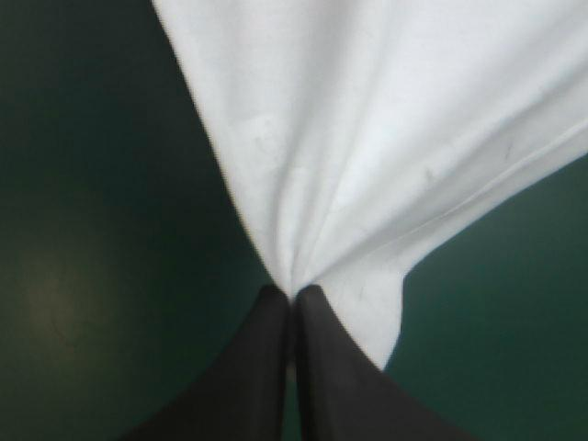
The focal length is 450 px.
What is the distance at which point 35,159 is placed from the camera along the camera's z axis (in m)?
0.271

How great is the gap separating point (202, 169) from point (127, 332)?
10.9 centimetres

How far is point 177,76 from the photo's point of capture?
279mm

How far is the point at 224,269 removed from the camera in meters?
0.283

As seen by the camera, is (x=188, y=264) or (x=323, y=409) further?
(x=188, y=264)

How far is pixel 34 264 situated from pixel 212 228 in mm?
105

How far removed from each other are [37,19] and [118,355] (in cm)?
20.7

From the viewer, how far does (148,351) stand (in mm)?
279

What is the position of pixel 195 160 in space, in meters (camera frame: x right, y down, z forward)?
(-0.058, -0.023, 0.280)

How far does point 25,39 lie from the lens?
10.74 inches

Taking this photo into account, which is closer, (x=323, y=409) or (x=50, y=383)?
(x=323, y=409)

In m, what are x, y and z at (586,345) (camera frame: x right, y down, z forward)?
(0.198, 0.099, 0.307)

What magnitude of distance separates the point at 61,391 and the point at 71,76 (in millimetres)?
188

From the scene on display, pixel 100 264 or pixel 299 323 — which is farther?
pixel 100 264

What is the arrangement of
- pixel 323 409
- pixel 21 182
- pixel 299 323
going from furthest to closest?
1. pixel 21 182
2. pixel 299 323
3. pixel 323 409

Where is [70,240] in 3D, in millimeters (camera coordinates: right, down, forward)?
(-131, 25, 273)

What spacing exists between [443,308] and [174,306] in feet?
0.565

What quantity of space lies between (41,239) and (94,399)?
3.97 inches

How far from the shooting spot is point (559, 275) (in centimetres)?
30.2

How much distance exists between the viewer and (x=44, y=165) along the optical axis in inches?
10.71

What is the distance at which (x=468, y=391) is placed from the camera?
300mm

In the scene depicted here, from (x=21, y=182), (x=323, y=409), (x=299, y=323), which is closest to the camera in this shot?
(x=323, y=409)

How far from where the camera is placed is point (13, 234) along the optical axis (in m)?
0.270
